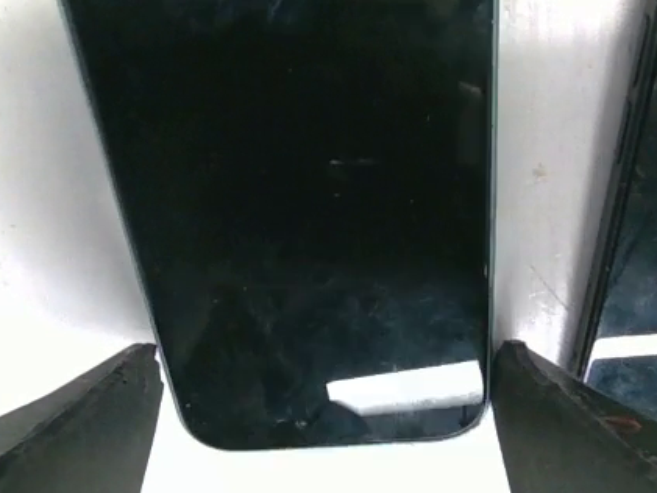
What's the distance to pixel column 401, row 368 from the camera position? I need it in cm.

About 14.7 centimetres.

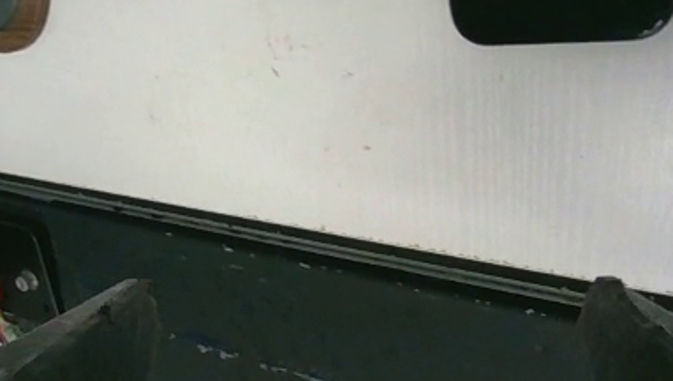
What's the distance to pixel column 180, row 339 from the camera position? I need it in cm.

About 41.9 centimetres.

